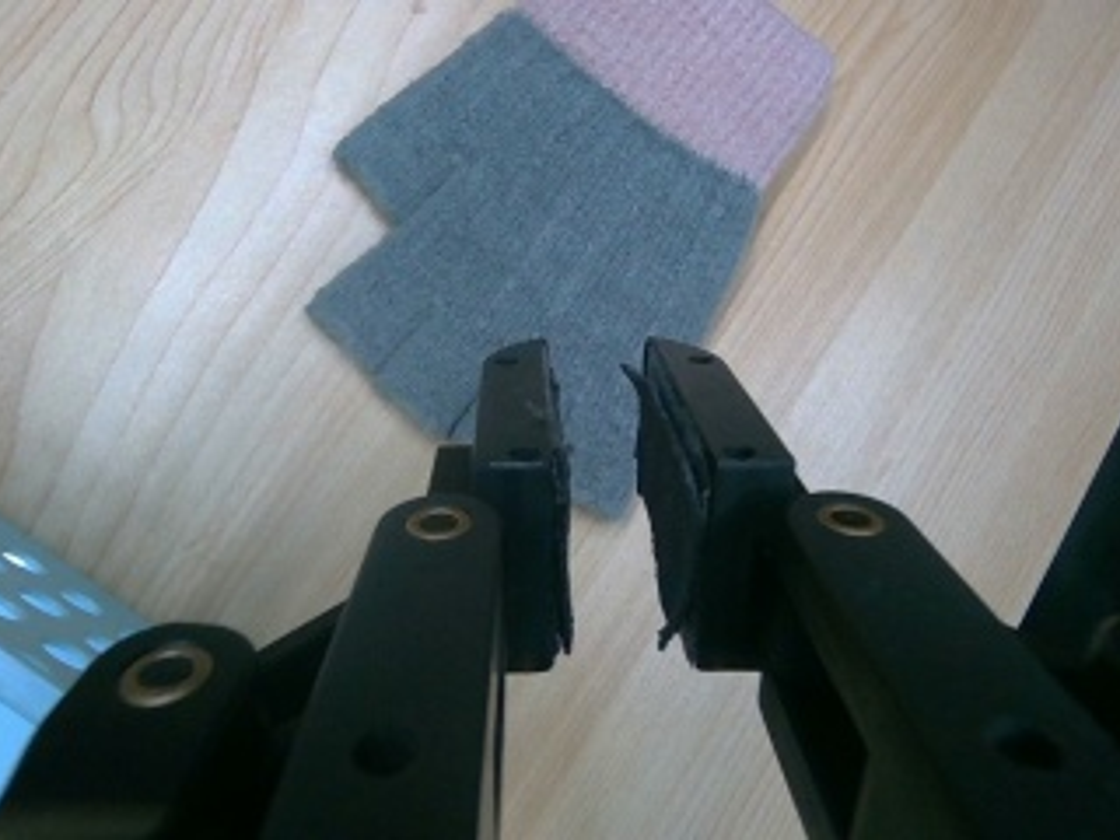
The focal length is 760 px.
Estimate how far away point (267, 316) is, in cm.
19.6
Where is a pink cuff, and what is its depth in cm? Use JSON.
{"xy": [712, 64], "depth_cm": 21.8}
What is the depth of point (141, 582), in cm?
18.2
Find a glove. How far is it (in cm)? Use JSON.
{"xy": [565, 166], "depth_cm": 20.3}
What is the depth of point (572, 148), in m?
0.204
